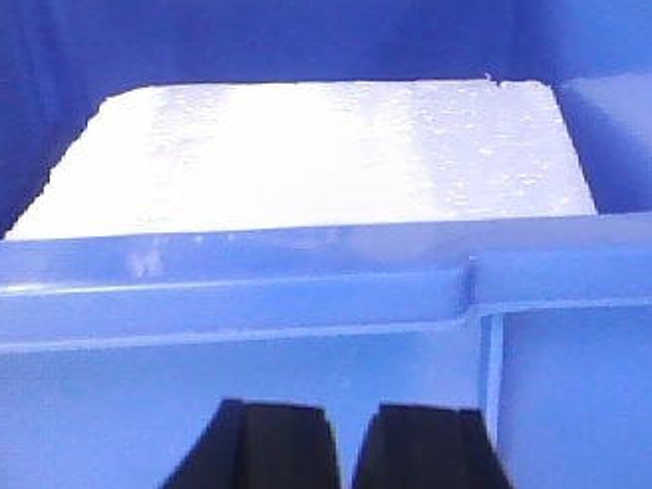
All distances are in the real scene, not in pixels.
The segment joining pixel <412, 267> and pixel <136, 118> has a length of 35.5 centimetres.
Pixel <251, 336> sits 20.5 centimetres from the camera.
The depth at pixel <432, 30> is 64.8 centimetres.
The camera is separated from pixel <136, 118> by 52.7 centimetres.
